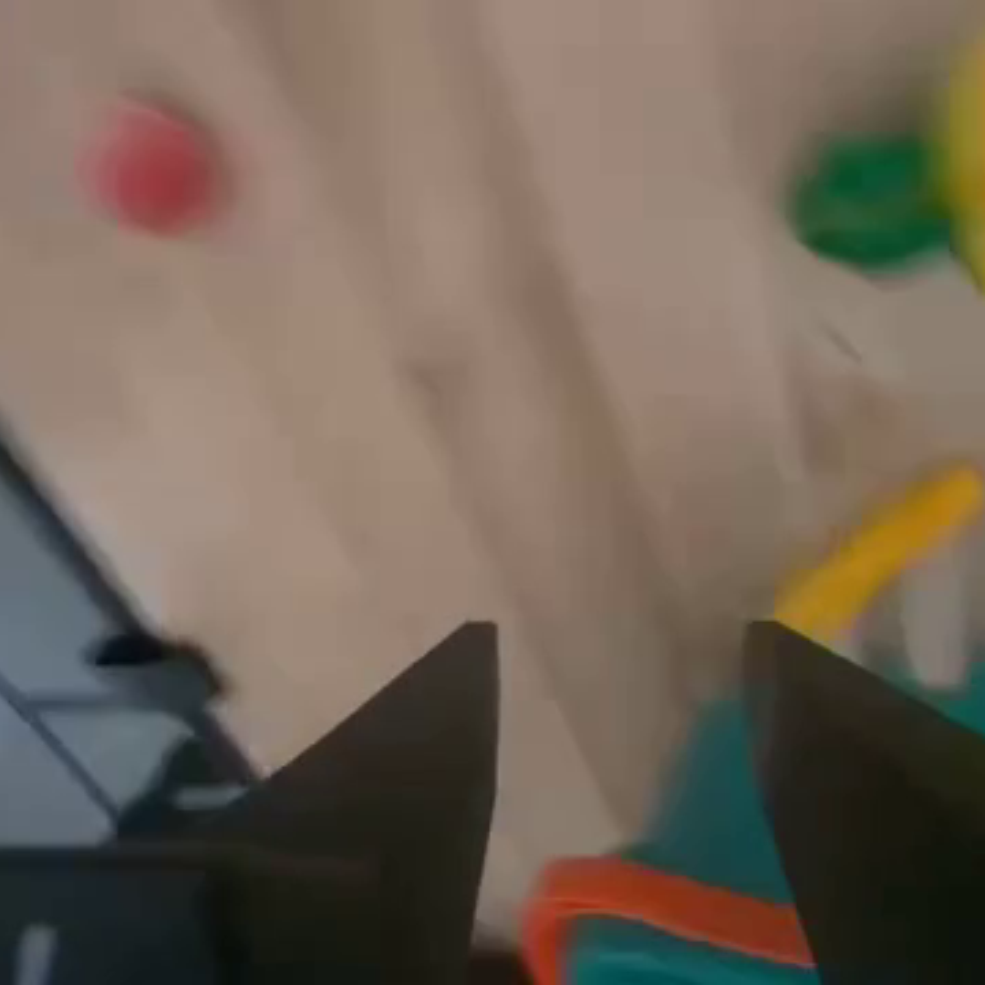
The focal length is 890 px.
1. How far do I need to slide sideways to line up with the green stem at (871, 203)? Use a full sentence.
The off-center distance of the green stem at (871, 203) from the gripper centerline is 4.1 cm right.
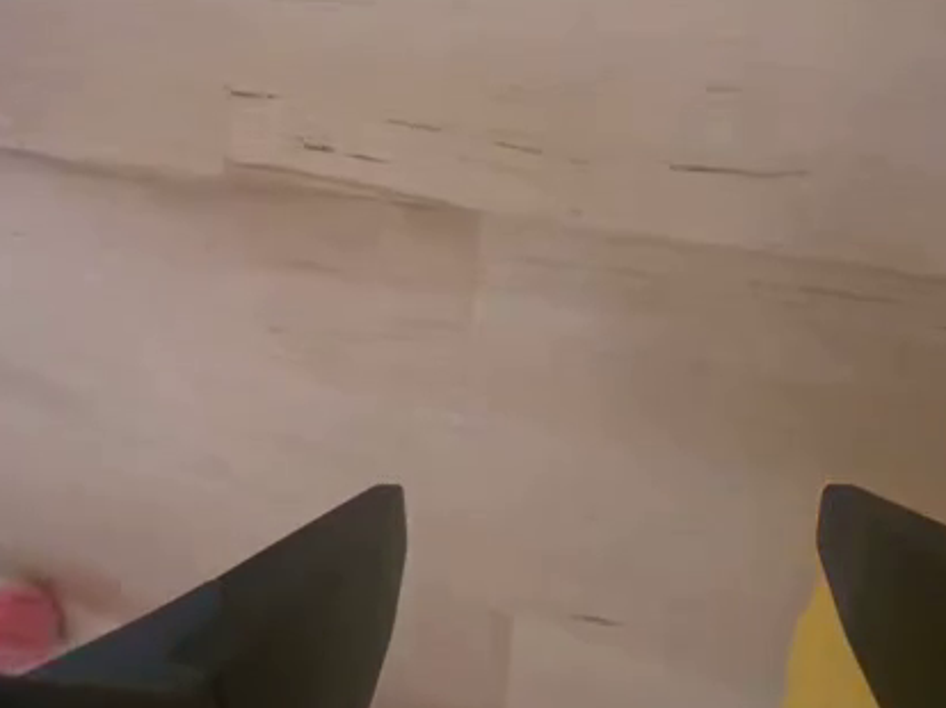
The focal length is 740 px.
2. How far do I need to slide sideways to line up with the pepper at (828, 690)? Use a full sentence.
The off-center distance of the pepper at (828, 690) from the gripper centerline is 4.6 cm right.
